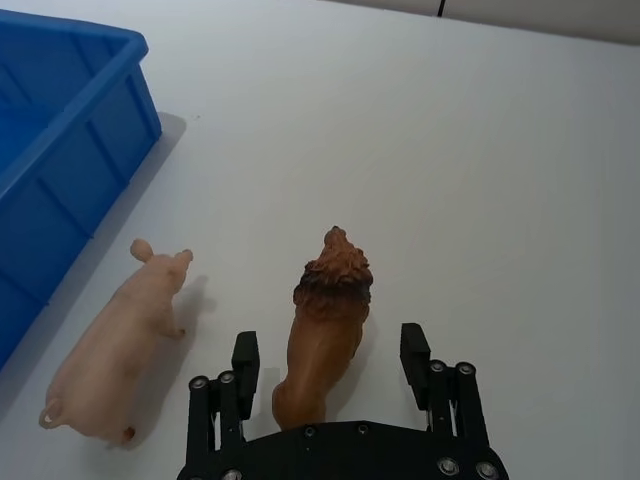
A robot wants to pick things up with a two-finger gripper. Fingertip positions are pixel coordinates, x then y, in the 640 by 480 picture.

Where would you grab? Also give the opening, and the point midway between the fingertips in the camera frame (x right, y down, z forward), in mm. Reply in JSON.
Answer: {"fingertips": [[93, 310], [191, 387]], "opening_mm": 68, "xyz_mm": [-86, 51, 188]}

